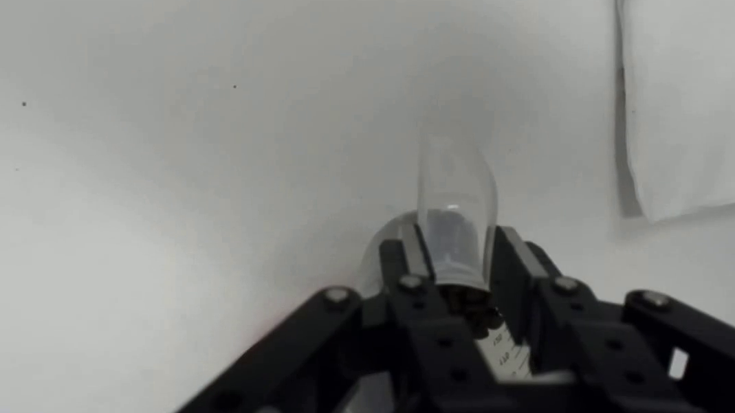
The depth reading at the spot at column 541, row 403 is 0.09 m.
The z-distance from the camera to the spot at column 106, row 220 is 0.31 m.
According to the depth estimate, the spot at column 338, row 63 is 0.30 m from the camera.
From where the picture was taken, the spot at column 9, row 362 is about 0.33 m away.
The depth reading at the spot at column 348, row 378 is 0.12 m.
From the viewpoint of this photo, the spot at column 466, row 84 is 0.32 m away.
